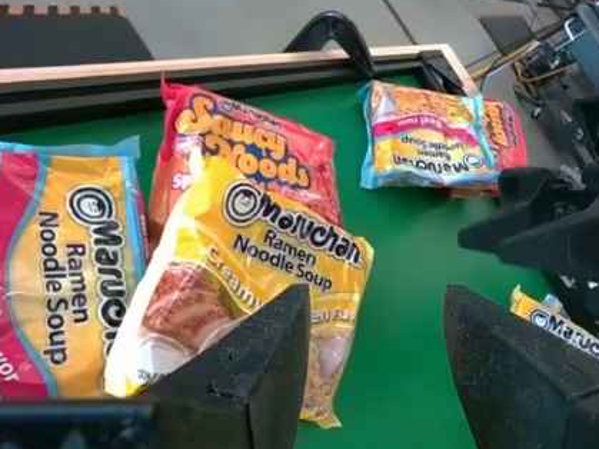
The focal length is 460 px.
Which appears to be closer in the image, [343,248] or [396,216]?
[343,248]

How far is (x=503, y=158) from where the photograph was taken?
48.0cm

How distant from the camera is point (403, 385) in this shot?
1.093ft

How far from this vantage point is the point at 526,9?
467.7 cm

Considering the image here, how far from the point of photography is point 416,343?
359 millimetres

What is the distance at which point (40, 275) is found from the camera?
0.202m

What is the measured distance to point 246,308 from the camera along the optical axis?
232 mm

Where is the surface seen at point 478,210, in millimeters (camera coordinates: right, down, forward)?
(203, -15, 511)

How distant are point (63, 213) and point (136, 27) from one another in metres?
1.495

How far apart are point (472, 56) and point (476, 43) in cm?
26.1

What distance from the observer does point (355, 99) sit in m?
0.462

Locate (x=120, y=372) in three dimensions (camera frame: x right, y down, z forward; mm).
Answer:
(-73, 61, 196)

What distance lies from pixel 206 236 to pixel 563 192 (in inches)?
9.01

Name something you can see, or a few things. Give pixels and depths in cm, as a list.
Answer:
- yellow packet (249, 283): 23.7 cm

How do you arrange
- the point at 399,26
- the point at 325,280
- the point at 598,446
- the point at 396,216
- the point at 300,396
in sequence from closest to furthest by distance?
1. the point at 598,446
2. the point at 300,396
3. the point at 325,280
4. the point at 396,216
5. the point at 399,26

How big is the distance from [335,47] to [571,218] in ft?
1.047

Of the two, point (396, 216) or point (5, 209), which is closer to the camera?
point (5, 209)

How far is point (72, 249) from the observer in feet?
0.705
